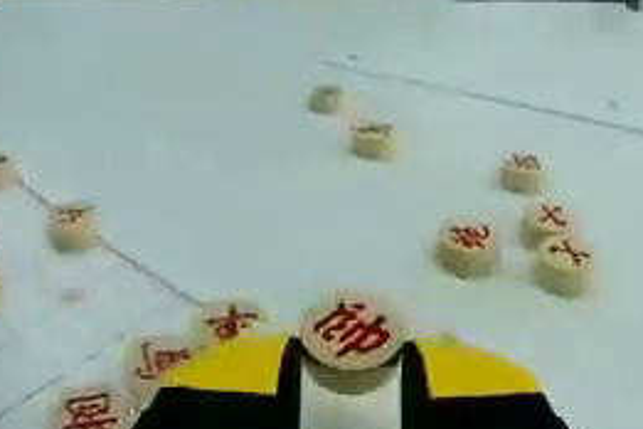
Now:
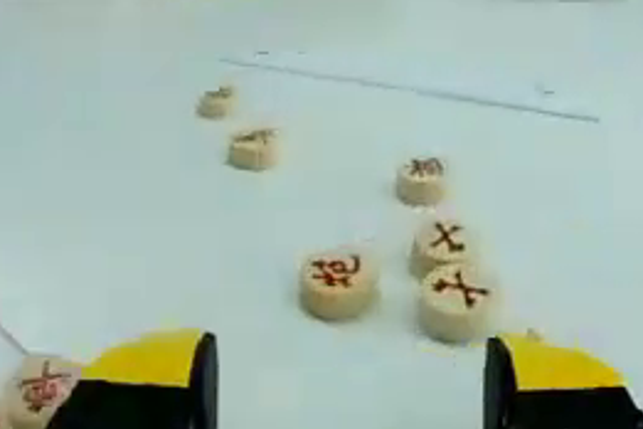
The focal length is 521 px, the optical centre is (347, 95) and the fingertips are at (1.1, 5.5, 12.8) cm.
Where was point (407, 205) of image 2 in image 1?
[511, 192]
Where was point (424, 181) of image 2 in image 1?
[526, 172]
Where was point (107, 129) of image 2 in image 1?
[224, 117]
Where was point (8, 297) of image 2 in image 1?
[165, 255]
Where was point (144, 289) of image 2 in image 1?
[297, 250]
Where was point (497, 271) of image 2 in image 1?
[594, 242]
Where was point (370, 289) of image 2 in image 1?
[496, 253]
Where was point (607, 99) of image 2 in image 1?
out of view
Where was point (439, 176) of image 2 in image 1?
[537, 170]
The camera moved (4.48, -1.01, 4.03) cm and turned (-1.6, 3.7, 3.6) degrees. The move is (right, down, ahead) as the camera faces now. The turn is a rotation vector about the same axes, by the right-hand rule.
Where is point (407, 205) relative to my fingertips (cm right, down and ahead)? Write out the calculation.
Same point in image 1: (511, 192)
Lens distortion: too large to triangulate
Estimated depth ≈ 22.4 cm
Right of the camera ≈ 2.6 cm
Down from the camera ≈ 4.9 cm
Offset = (right, down, depth) - fingertips = (2.6, 4.9, 22.4) - (1.1, 5.5, 12.8) = (1.5, -0.6, 9.6) cm
If I closed now, would that point be between the fingertips? no
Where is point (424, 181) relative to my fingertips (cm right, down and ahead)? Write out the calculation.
Same point in image 1: (526, 172)
Lens distortion: too large to triangulate
Estimated depth ≈ 22.4 cm
Right of the camera = (x - centre x) · depth / focal length = (424 - 347) · 22.4 / 521 = 3.3 cm
Down from the camera = (y - centre y) · depth / focal length = (181 - 95) · 22.4 / 521 = 3.7 cm
Offset = (right, down, depth) - fingertips = (3.3, 3.7, 22.4) - (1.1, 5.5, 12.8) = (2.2, -1.8, 9.6) cm
If I closed now, would that point be between the fingertips? no
